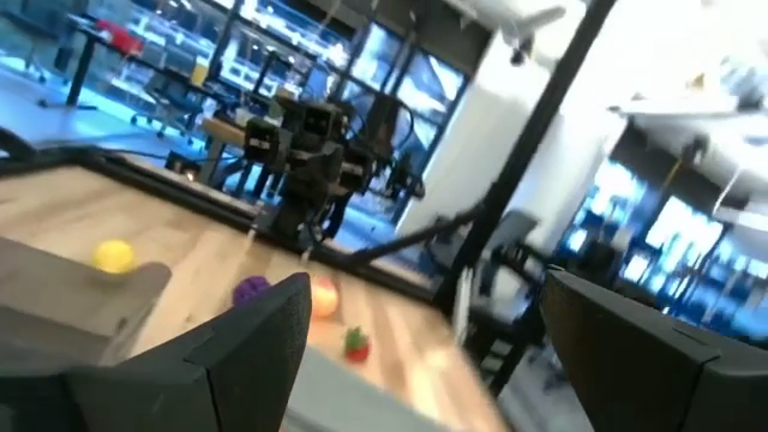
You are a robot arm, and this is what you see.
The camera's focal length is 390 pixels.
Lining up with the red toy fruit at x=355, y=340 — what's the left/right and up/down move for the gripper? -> Left 0.052 metres / down 0.254 metres.
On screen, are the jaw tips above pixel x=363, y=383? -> Yep.
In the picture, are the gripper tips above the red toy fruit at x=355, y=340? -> Yep.
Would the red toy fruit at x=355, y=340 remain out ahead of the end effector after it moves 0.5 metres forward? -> Nope.
